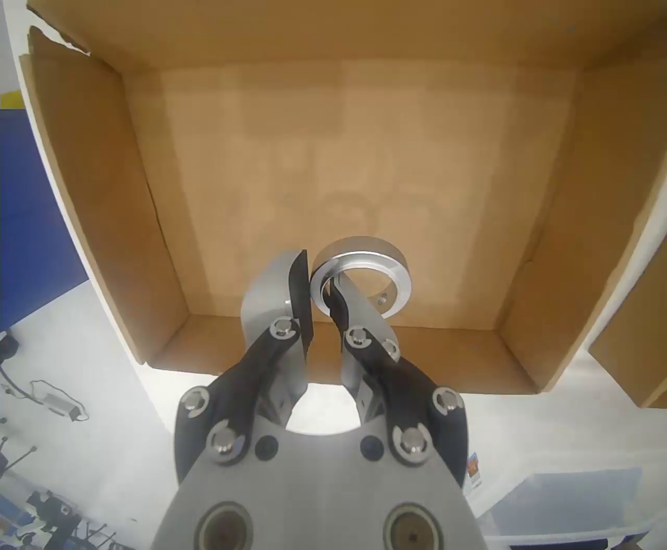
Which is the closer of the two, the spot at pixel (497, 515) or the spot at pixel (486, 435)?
Closer: the spot at pixel (486, 435)
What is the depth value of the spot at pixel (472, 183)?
Looks like 17.3 cm.
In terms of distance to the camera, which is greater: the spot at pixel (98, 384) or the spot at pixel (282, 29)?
The spot at pixel (98, 384).
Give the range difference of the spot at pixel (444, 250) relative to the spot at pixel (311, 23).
7.7 cm, approximately.
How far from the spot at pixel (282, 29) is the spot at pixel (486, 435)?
Estimated: 44.0 cm.
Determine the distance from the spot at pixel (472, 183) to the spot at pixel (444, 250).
About 5.3 cm apart.
